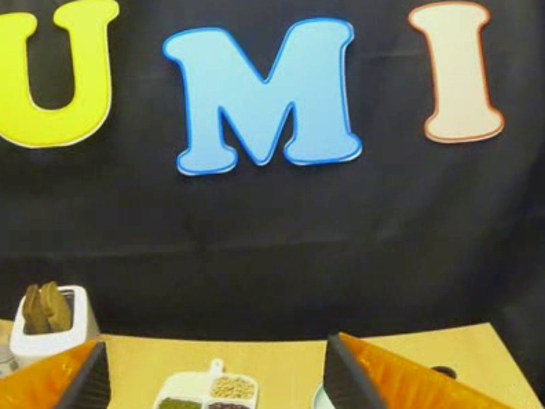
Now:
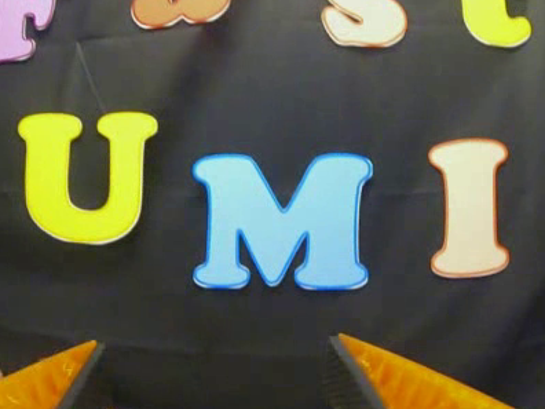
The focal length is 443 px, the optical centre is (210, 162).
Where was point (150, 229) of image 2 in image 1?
[124, 119]
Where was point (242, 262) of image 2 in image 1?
[228, 142]
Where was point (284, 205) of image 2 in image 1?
[264, 76]
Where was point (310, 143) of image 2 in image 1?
[285, 10]
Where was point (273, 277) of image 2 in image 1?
[262, 155]
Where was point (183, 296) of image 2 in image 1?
[168, 189]
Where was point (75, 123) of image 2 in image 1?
[28, 19]
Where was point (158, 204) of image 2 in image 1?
[130, 91]
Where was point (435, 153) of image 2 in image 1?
[416, 16]
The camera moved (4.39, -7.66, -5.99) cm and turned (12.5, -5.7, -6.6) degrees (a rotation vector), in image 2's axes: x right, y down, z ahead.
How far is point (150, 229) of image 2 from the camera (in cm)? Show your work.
In image 1: (124, 119)
Lens distortion: too large to triangulate
Depth: about 89.8 cm
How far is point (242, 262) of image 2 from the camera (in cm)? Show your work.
In image 1: (228, 142)
Lens distortion: too large to triangulate
Depth: about 86.2 cm
